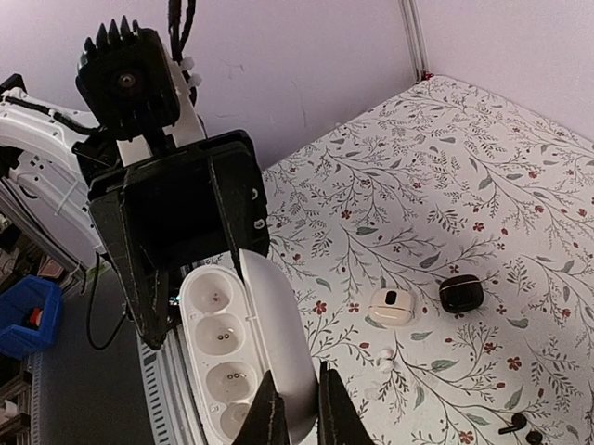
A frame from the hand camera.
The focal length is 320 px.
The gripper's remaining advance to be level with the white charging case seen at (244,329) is 0.5 in.
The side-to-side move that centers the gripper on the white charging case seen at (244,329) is 0.7 in left.
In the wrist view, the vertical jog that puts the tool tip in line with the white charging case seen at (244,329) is 0.5 in up.
